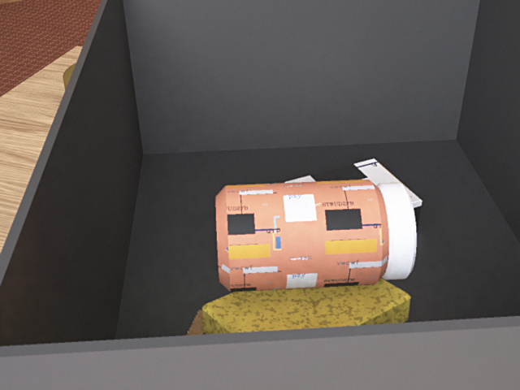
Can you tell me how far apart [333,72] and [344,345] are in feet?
1.347

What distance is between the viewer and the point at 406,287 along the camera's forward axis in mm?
464

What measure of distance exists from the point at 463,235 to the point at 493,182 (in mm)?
64

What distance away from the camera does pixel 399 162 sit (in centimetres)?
59.9

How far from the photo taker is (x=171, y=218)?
1.755 ft

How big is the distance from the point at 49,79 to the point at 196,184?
0.954ft

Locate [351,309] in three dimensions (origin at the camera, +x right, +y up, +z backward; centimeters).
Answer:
(5.1, -6.4, -37.7)

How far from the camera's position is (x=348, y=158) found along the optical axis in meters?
0.606

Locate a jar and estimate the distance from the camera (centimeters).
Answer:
(314, 234), 36.3 centimeters

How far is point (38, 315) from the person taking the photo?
10.42 inches

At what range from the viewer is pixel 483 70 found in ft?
1.820

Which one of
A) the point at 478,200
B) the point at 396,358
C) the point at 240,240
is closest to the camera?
the point at 396,358

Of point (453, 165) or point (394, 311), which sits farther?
point (453, 165)

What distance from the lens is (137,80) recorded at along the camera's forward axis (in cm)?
57.6

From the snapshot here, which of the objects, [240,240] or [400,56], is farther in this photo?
[400,56]

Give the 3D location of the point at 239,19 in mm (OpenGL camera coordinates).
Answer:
(-17, 144, -552)

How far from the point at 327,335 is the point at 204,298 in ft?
0.866

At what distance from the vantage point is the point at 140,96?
0.584 m
